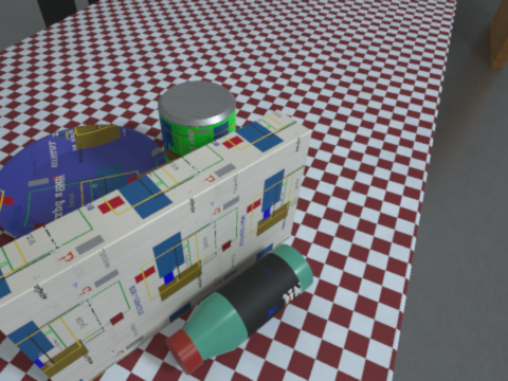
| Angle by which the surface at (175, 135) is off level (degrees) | 90 |
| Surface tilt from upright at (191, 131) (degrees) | 1 |
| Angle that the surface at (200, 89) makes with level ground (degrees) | 0 |
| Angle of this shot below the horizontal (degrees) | 46 |
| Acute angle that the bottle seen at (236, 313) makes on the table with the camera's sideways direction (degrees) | 42 |
